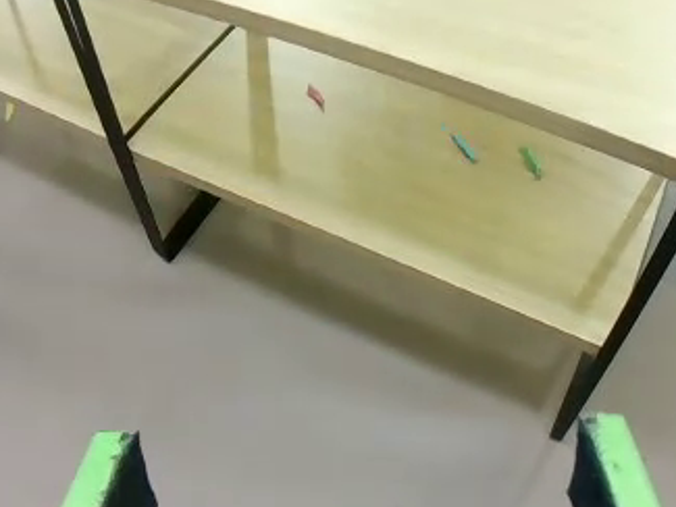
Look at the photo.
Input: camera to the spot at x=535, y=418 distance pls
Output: 607 mm
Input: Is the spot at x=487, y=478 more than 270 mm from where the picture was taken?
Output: yes
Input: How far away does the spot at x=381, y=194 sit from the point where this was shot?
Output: 542 mm
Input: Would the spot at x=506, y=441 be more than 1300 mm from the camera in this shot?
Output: no
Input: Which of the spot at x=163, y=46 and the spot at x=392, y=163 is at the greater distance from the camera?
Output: the spot at x=163, y=46
